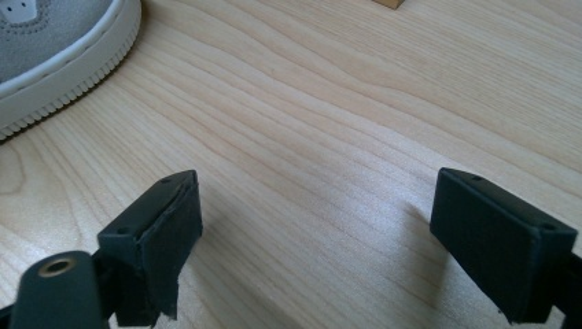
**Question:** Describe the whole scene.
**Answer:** Two dark gripper jaws reach in from the left and right over a light surface with a wood grain pattern. Part of a grey shoe with a pale sole shows at the upper left, and the corner of a small brown object shows at the top edge. The middle of the surface is clear.

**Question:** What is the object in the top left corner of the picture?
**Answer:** A grey and white shoe

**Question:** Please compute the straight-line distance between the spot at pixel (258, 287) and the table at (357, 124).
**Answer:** 0.073 metres.

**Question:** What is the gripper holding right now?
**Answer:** Nothing, its jaws are open and empty

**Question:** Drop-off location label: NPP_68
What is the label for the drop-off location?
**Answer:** NPP_68

